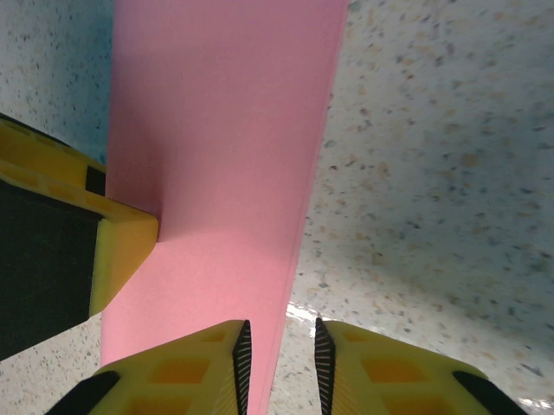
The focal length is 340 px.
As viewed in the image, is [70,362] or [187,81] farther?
[70,362]

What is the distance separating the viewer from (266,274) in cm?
13.5

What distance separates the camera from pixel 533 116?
88 millimetres

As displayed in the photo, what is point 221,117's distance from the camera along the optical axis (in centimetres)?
13.3

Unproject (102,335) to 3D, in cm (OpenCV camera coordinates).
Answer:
(-10.0, 7.1, 19.1)

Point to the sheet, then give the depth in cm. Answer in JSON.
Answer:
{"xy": [216, 130], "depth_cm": 13.5}

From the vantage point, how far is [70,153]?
151mm

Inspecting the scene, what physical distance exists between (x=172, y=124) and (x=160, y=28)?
40mm

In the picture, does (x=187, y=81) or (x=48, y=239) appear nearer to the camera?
(x=48, y=239)

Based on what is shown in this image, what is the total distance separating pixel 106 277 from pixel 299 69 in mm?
94

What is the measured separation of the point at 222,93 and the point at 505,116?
95 mm

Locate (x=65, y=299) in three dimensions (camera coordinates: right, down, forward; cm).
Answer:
(-6.4, 2.7, 10.1)

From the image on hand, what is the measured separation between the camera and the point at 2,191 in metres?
0.081

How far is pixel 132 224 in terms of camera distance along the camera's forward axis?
115mm

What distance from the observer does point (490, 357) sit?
101 millimetres

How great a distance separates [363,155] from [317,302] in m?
0.056

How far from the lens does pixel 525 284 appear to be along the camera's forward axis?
9.4 cm
